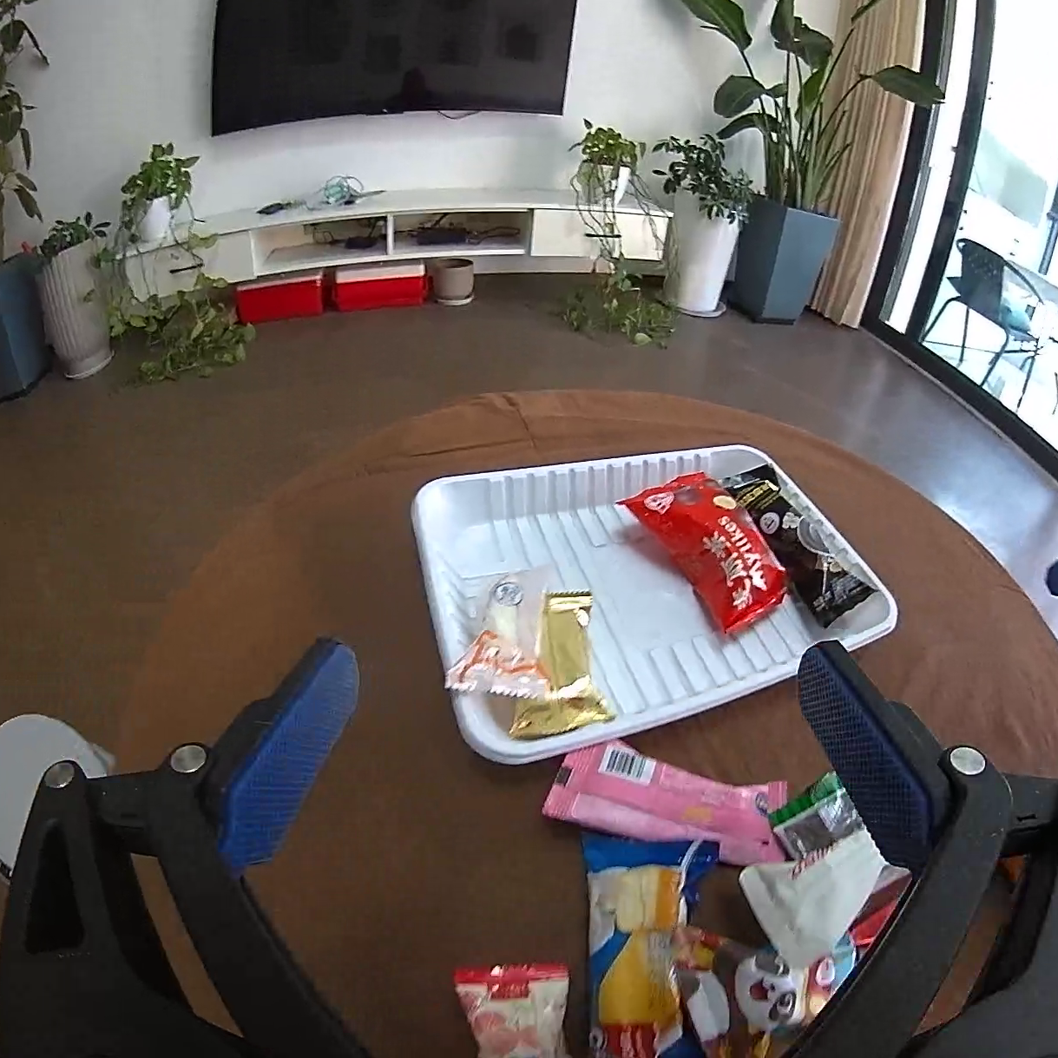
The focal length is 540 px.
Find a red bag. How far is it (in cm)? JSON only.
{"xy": [701, 525], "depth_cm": 35.0}
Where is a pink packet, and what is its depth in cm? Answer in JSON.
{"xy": [609, 787], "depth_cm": 22.5}
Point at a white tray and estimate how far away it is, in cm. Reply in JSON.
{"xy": [662, 662], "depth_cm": 31.8}
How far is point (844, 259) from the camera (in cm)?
242.3
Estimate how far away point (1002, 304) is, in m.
2.056
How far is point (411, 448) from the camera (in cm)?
45.5
